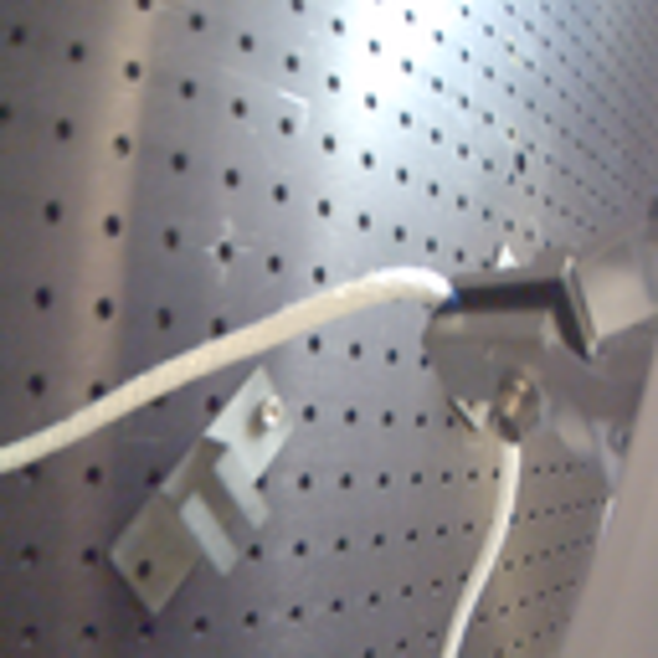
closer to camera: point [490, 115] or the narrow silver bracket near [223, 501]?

narrow silver bracket near [223, 501]

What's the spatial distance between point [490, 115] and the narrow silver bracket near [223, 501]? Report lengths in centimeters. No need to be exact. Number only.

25

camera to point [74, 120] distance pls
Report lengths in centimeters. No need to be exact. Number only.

18

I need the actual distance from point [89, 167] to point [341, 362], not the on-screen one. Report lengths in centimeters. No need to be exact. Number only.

13

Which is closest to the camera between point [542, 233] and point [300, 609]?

point [300, 609]

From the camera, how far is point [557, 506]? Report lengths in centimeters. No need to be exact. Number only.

38

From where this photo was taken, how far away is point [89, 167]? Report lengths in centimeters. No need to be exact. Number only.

19

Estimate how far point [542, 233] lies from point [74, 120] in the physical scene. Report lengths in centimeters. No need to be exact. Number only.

31

